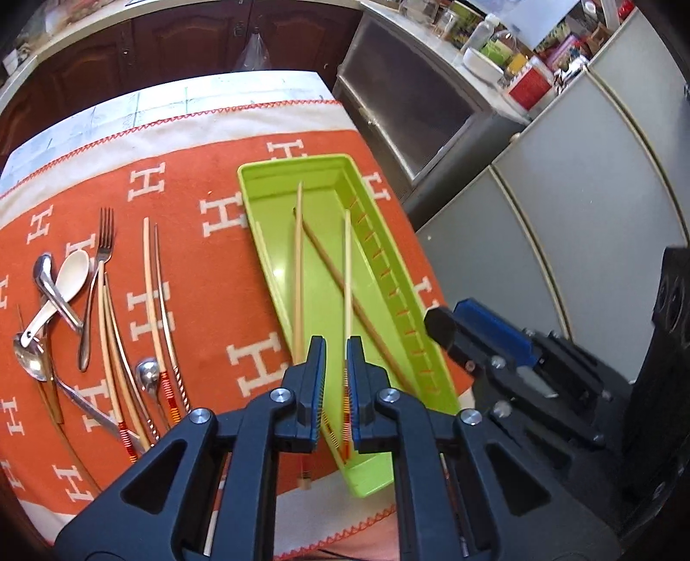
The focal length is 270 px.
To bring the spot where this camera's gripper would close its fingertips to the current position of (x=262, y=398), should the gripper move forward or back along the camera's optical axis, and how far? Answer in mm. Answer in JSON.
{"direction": "back", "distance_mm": 56}

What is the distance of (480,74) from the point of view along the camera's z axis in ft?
1.411

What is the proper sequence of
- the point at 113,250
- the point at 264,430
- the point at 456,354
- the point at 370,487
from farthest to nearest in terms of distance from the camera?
1. the point at 113,250
2. the point at 370,487
3. the point at 456,354
4. the point at 264,430

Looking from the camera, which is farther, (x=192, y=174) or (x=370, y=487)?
(x=192, y=174)

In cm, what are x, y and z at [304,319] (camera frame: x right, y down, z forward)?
(-2.9, 4.2, 23.1)

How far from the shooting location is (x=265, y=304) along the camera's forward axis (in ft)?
0.741

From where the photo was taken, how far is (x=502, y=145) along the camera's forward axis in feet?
1.610

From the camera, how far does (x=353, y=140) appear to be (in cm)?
34.2

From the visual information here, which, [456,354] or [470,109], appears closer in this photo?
[456,354]

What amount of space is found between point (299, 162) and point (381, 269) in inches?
5.16

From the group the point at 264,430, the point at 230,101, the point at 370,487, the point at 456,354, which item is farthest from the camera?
the point at 230,101

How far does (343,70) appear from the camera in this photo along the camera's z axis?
77.5 cm

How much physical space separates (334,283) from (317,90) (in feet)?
1.131

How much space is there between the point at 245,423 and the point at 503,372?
9.2cm

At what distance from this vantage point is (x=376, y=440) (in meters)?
0.065

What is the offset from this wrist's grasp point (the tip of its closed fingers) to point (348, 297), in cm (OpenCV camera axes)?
(1.0, -1.1, 11.2)

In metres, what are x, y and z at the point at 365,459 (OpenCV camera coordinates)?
(0.025, 0.171, 0.197)

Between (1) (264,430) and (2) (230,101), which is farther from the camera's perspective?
(2) (230,101)

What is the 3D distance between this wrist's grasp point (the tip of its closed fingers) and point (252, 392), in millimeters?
115

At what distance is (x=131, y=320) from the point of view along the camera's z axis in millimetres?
179

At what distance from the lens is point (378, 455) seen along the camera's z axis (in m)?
0.202

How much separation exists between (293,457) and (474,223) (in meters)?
0.589

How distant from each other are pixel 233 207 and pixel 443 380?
25.7 centimetres

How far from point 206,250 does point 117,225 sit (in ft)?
0.361

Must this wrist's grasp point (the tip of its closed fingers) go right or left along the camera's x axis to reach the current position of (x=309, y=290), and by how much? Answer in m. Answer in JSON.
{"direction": "left", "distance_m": 0.026}

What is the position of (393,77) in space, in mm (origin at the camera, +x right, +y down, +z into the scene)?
(160, -558, 604)

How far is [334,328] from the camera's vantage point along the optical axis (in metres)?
0.235
